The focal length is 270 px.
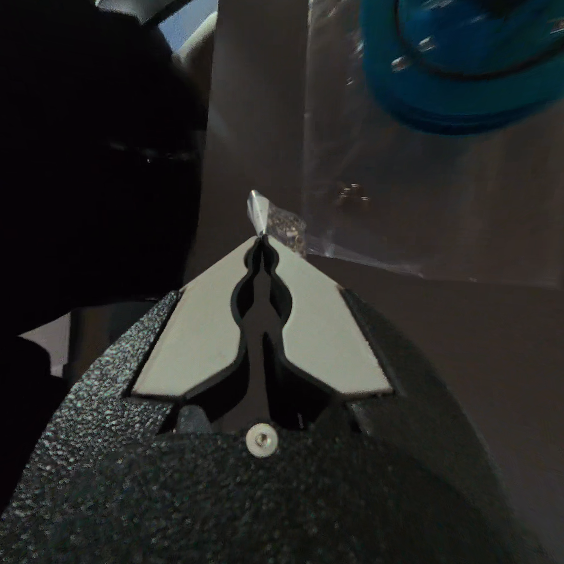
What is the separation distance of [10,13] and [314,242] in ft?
1.109

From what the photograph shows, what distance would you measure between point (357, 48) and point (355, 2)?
36 millimetres

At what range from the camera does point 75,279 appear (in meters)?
0.293

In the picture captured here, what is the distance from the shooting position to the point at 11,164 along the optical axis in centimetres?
22.5

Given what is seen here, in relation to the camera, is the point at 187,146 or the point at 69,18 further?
the point at 187,146

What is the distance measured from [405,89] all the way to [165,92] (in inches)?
13.20

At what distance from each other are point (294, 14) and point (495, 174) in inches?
8.27

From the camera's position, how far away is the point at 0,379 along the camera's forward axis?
0.229 m

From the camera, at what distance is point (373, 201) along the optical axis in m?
0.222

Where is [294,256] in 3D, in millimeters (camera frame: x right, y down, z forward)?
(5, -11, 115)

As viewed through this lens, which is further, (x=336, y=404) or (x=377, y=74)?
(x=377, y=74)

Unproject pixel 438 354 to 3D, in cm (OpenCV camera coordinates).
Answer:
(11.8, 5.3, 22.0)

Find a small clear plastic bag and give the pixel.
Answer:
[278, 222]

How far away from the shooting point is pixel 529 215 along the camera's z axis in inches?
7.59

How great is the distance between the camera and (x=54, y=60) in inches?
9.63

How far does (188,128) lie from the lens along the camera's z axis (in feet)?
1.233

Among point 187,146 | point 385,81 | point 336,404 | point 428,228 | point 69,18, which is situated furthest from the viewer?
point 187,146

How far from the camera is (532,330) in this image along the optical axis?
200 mm
